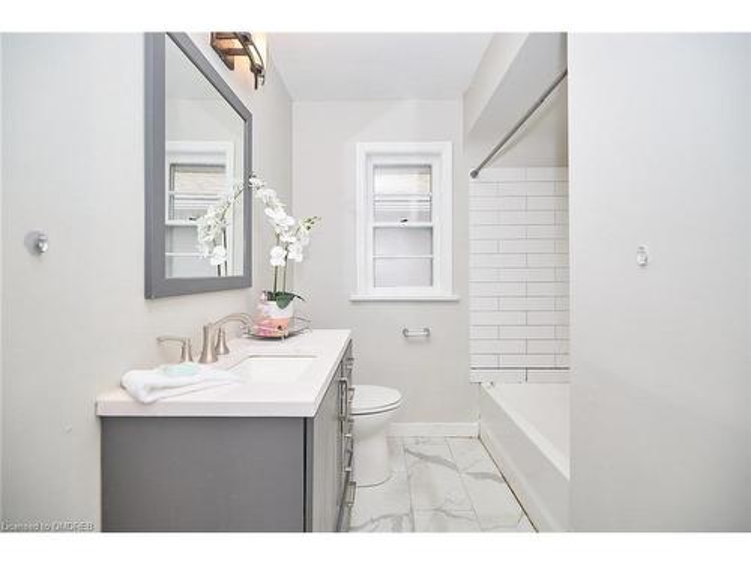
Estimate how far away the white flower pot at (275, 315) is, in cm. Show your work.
Opposite edges: (258, 315), (293, 315)
Physical size: about 16.1 cm
Size in pixels = 293 - 258 = 35 px
Focal length: about 400 px
Distance from the camera = focal length * physical size / size in pixels = 400 * 16.1 / 35 = 184.0 cm
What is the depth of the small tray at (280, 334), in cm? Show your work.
Opposite edges: (245, 335), (309, 323)
Physical size: about 29.1 cm
Size in pixels = sqrt((309 - 245)^2 + (335 - 323)^2) = 65 px
Distance from the camera = focal length * physical size / size in pixels = 400 * 29.1 / 65 = 179.1 cm
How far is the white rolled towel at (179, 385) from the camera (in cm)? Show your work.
Opposite edges: (123, 389), (234, 372)
Physical size: about 26.1 cm
Size in pixels = sqrt((234 - 123)^2 + (389 - 372)^2) = 112 px
Distance from the camera = focal length * physical size / size in pixels = 400 * 26.1 / 112 = 93.2 cm
